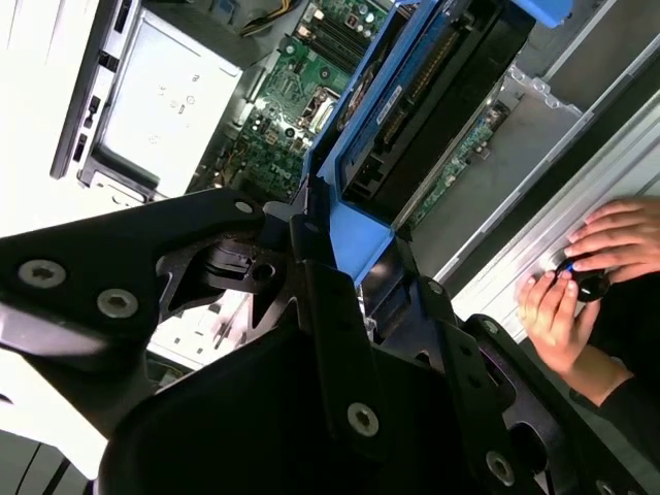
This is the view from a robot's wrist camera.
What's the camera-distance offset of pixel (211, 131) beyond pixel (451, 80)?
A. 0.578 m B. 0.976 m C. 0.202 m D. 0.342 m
C
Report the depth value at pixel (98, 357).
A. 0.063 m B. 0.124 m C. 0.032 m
A
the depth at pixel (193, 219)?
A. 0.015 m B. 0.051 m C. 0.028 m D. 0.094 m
D
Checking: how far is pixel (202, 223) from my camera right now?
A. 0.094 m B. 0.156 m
A
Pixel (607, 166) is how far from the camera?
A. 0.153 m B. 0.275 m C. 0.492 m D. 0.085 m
C
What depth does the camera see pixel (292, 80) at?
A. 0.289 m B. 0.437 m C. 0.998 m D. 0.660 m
B
